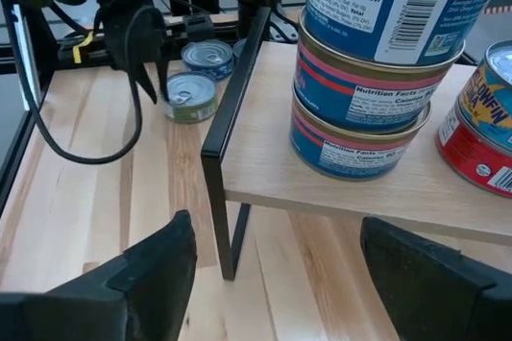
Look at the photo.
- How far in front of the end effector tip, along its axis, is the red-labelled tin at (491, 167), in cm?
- 7.9 centimeters or so.
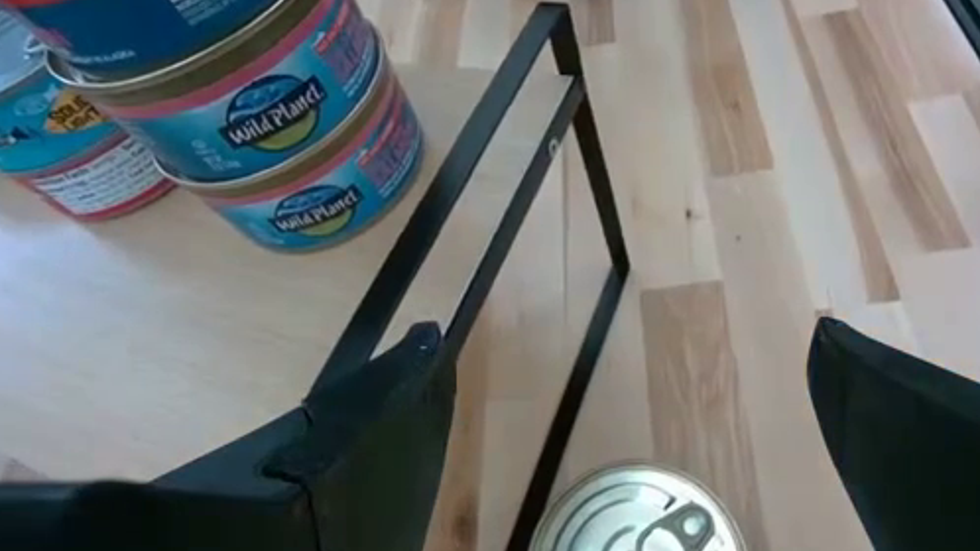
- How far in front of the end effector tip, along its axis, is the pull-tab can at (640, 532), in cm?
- 10.2 centimeters or so.
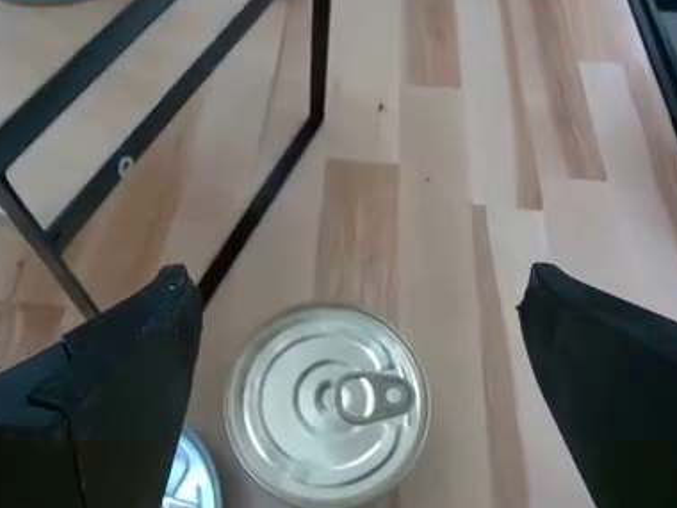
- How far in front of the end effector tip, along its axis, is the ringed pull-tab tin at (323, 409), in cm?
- 10.1 centimeters or so.
